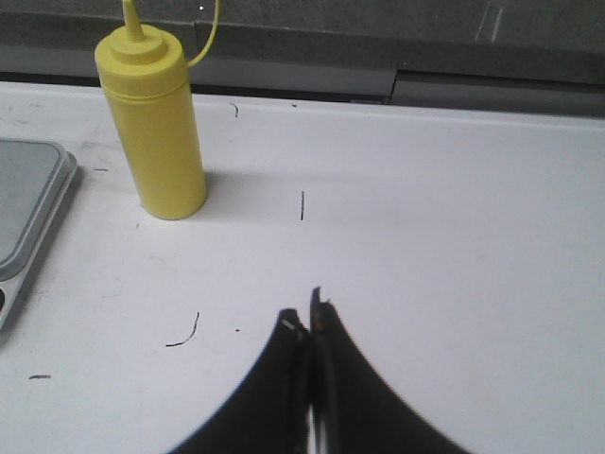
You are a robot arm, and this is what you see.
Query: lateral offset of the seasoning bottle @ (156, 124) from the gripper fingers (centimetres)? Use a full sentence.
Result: Measured sideways from the fingers, the position of the seasoning bottle @ (156, 124) is 11.1 centimetres left.
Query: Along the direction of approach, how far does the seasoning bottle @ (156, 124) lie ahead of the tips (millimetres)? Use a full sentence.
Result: In the pointing direction, the distance still to close between the jaws and the seasoning bottle @ (156, 124) is 248 millimetres.
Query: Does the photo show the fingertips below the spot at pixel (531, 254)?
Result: Yes.
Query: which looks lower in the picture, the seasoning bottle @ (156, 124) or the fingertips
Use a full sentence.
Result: The fingertips are lower in the picture.
